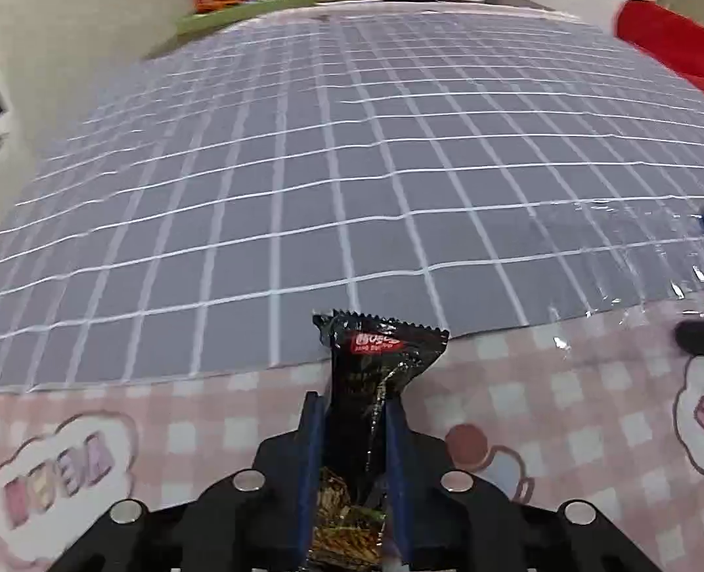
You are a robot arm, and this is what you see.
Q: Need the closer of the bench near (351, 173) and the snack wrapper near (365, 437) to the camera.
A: snack wrapper
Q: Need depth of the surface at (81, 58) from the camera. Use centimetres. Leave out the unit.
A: 84
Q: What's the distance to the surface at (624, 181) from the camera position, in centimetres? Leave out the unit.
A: 21
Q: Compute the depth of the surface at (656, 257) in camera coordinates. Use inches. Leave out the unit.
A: 7
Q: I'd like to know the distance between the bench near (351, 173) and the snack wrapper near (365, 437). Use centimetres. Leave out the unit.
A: 16
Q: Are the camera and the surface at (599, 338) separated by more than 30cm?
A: No
